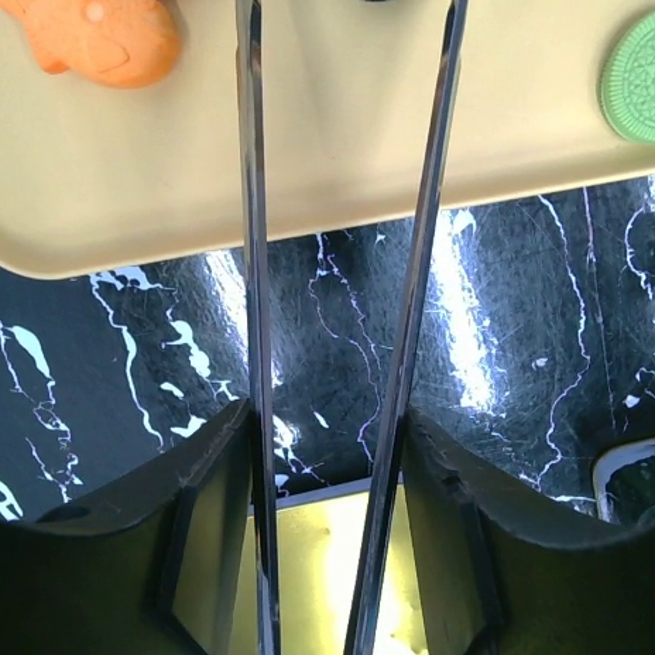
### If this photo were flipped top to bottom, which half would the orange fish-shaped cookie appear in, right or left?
left

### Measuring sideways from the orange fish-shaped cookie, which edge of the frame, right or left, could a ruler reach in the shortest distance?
left

